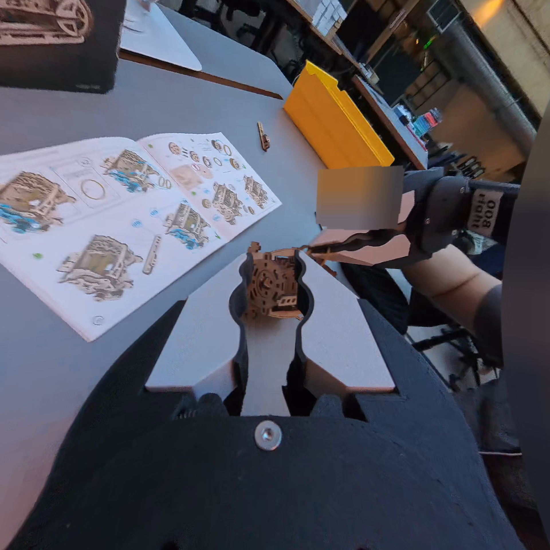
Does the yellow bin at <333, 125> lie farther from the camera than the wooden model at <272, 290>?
yes
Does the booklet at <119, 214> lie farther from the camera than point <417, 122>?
no
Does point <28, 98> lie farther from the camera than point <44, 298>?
yes
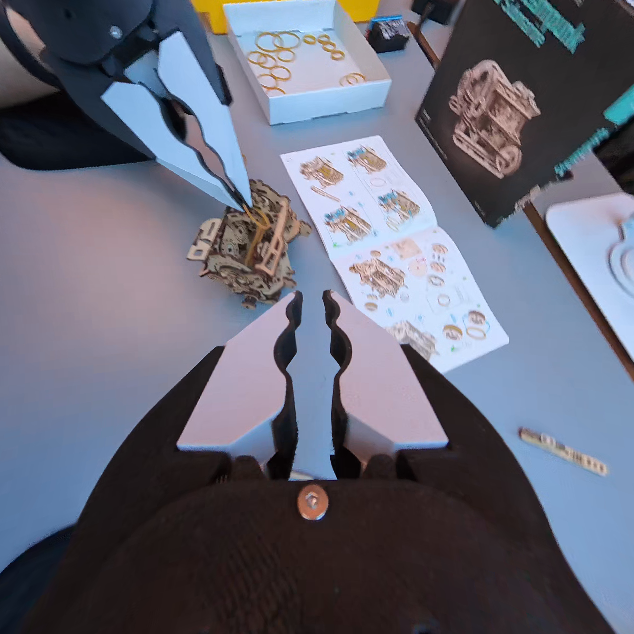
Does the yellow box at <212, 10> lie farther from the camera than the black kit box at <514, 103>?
yes
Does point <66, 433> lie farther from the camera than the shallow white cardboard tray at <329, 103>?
no
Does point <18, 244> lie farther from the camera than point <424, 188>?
no
